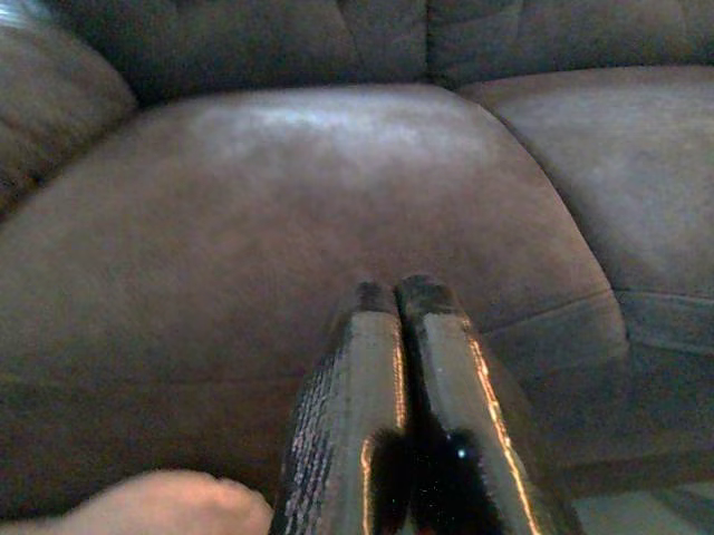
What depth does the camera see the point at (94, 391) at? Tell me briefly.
Looking through the camera, the point at (94, 391) is about 28.6 cm away.
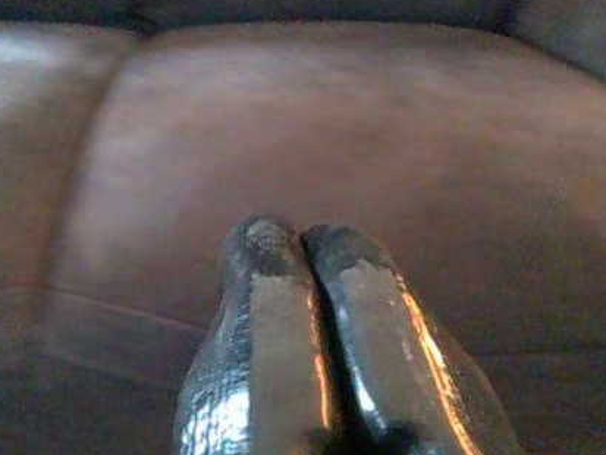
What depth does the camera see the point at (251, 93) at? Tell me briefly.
Looking through the camera, the point at (251, 93) is about 46.5 cm away.
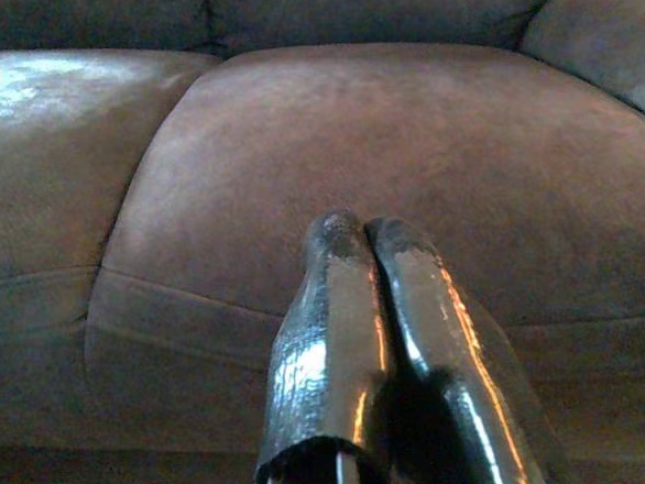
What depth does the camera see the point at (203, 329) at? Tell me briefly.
Looking through the camera, the point at (203, 329) is about 29.2 cm away.
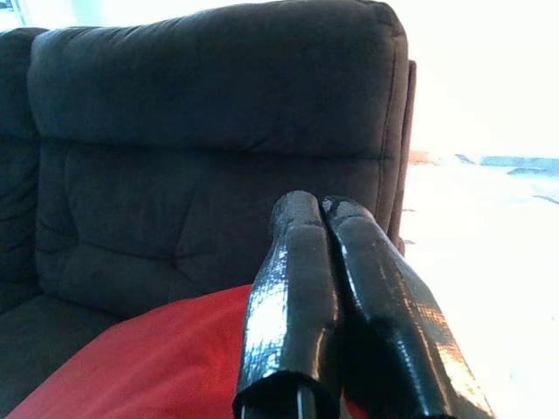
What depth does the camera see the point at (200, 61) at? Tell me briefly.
Looking through the camera, the point at (200, 61) is about 49.5 cm away.
